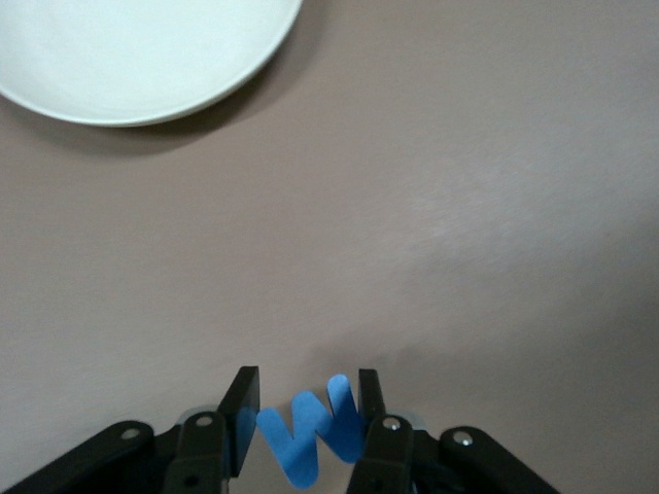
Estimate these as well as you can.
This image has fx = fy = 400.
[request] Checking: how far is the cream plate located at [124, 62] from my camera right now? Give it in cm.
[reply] approximately 23.4 cm
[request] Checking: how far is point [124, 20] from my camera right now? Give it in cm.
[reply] approximately 24.0 cm
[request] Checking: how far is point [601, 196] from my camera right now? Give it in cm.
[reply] approximately 22.4 cm
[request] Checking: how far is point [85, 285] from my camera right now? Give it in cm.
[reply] approximately 21.1 cm
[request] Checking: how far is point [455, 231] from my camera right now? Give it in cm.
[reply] approximately 21.9 cm
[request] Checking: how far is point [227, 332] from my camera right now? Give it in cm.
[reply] approximately 20.7 cm
